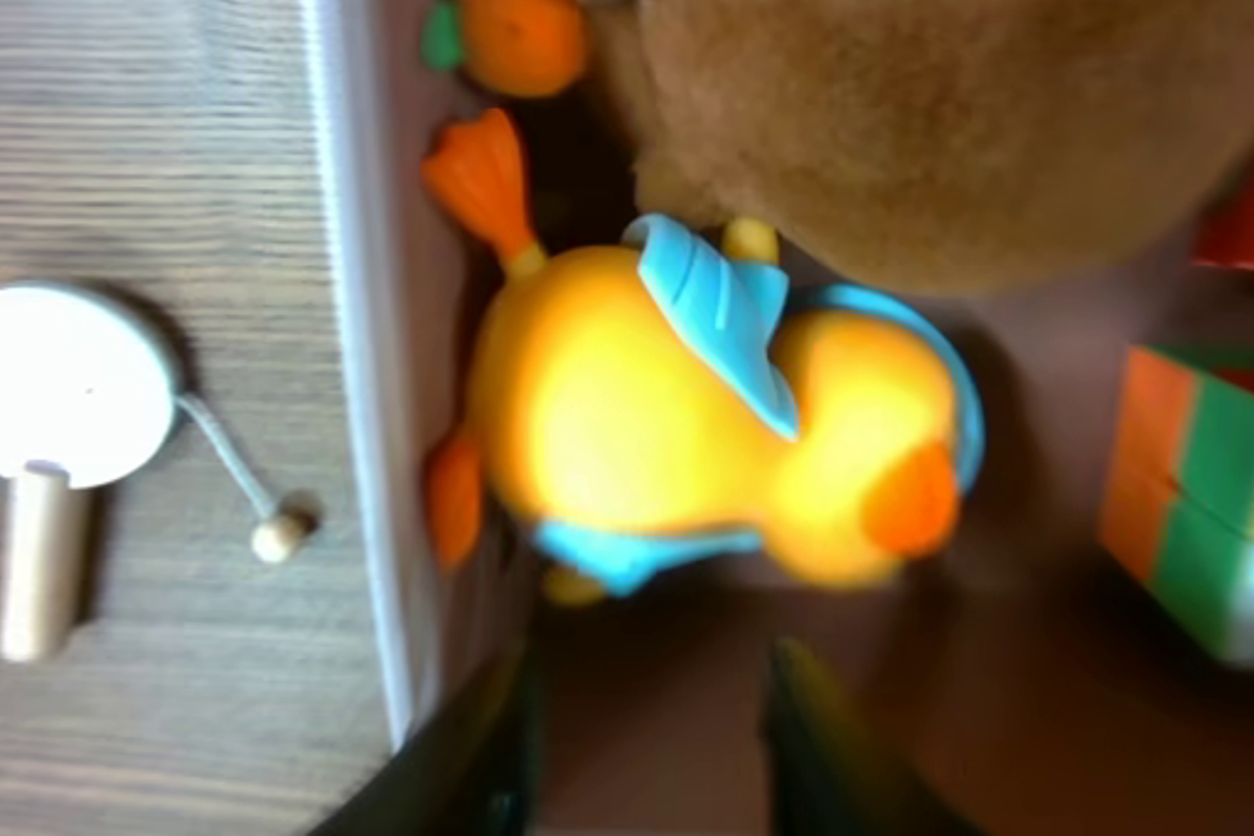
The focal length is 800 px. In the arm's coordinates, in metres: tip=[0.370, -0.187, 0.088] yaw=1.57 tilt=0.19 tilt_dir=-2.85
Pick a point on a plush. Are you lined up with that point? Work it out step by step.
Plush: pixel (970, 111)
Going straight down, the gripper lands at: (662, 552)
Gap right in the picture ≈ 0.037 m
Gap up in the picture ≈ 0.065 m
Picture right, in the arm's axes = (cos(yaw), sin(yaw)) = (cos(1.57), sin(1.57)) = (0.001, 1.000)
Picture up, in the arm's axes = (-sin(yaw), cos(yaw)) = (-1.000, 0.001)
Move = gap right * picture right + gap up * picture up = 0.037 * (0.001, 1.000) + 0.065 * (-1.000, 0.001) = (-0.065, 0.037) m
Target = tip + move = (0.370, -0.187) + (-0.065, 0.037) = (0.305, -0.150) m
Length of the move = sqrt((-0.065)^2 + 0.037^2) = 0.075 m
Lined up (within 0.02 m)? 0.075 >= 0.02, so no
